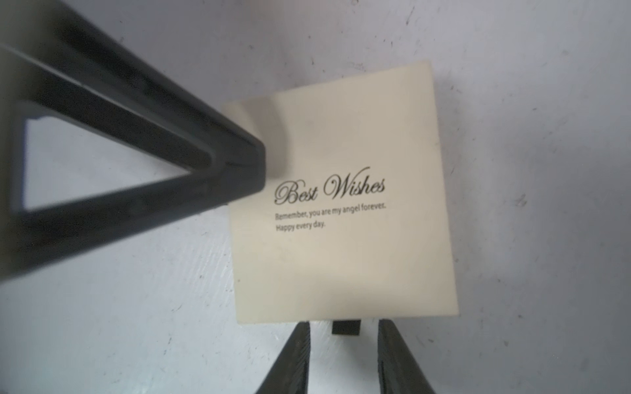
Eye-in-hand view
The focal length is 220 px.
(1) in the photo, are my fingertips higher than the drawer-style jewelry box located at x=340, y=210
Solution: No.
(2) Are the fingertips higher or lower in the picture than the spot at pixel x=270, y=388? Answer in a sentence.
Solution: The fingertips are higher in the picture.
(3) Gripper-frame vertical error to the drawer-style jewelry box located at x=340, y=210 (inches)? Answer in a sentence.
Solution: The TCP, moving up or down in the end effector's frame to center on the drawer-style jewelry box located at x=340, y=210, needs to go 1.8 in up.
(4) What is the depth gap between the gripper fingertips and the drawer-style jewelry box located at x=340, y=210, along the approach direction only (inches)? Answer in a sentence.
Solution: To be level with the drawer-style jewelry box located at x=340, y=210, the gripper must still advance 0.5 in.
